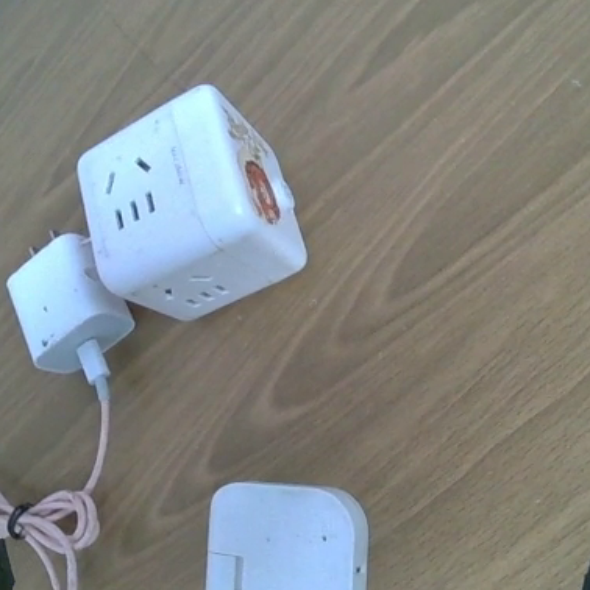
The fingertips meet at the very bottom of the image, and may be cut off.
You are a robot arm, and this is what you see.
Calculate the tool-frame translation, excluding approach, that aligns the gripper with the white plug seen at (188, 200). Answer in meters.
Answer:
left by 0.03, then up by 0.04
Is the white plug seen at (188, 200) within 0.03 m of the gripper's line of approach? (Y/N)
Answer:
N
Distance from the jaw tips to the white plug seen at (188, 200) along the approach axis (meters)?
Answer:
0.12
